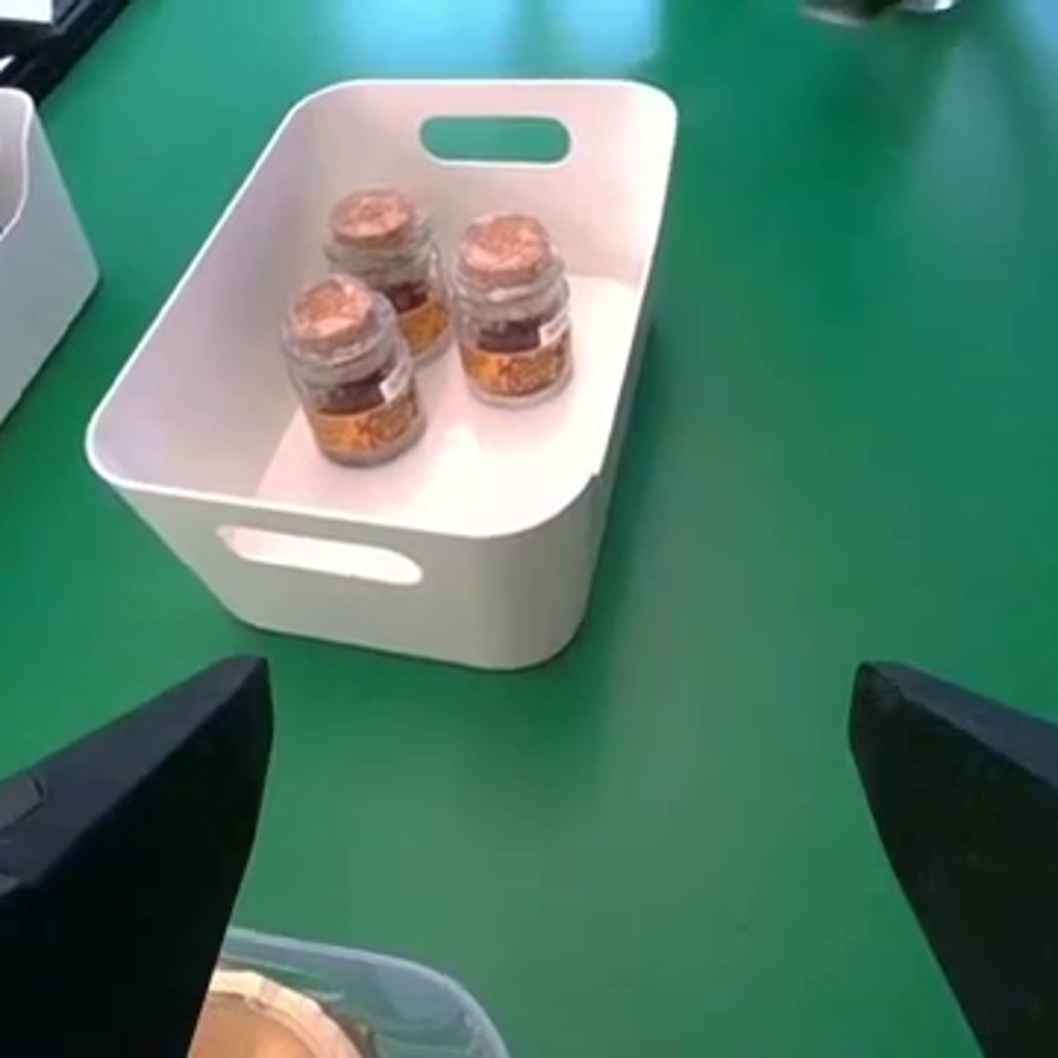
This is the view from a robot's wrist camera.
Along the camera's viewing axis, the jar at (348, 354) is 0.304 m out.
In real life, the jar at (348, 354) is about 0.064 m long.
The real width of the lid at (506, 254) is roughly 0.030 m.
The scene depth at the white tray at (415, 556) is 0.239 m.
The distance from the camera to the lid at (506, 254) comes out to 0.309 m.
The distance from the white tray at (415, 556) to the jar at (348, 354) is 0.094 m.
